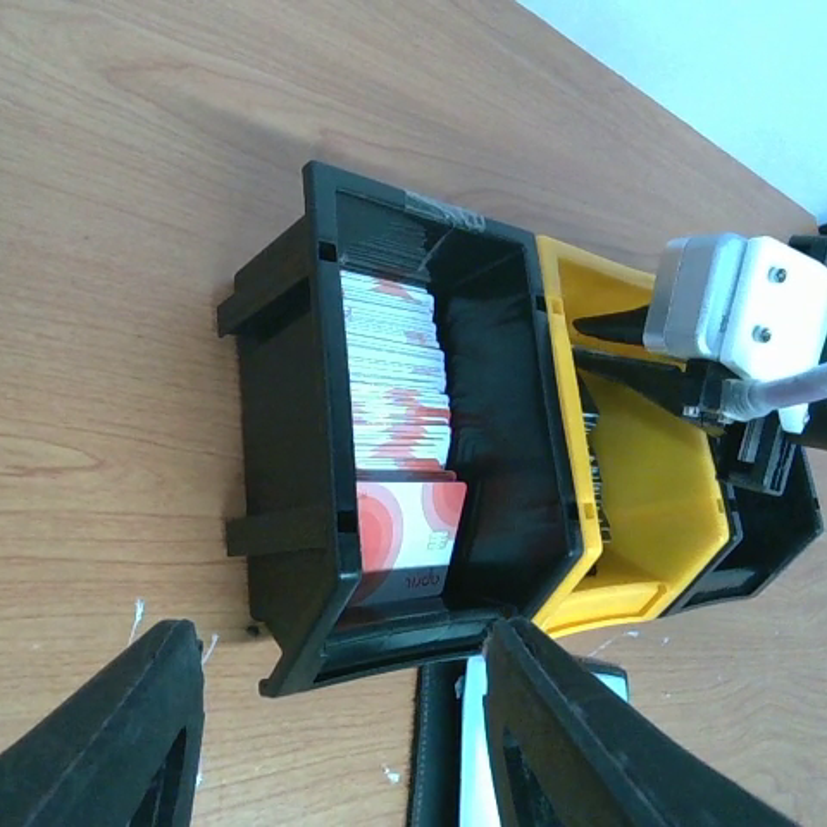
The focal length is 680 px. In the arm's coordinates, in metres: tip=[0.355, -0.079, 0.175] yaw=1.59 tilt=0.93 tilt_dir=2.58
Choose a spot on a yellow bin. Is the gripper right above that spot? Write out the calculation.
Yellow bin: pixel (660, 491)
Where the gripper would land: (52, 641)
Error right in the picture: about 0.286 m
Error up in the picture: about 0.072 m
Picture right, in the arm's axes = (cos(yaw), sin(yaw)) = (cos(1.59), sin(1.59)) = (-0.019, 1.000)
Picture up, in the arm's axes = (-sin(yaw), cos(yaw)) = (-1.000, -0.019)
Move = error right * picture right + error up * picture up = 0.286 * (-0.019, 1.000) + 0.072 * (-1.000, -0.019) = (-0.077, 0.285) m
Target = tip + move = (0.355, -0.079) + (-0.077, 0.285) = (0.278, 0.206) m
Length of the move = sqrt((-0.077)^2 + 0.285^2) = 0.295 m
Lined up (within 0.02 m)? 0.295 >= 0.02, so no
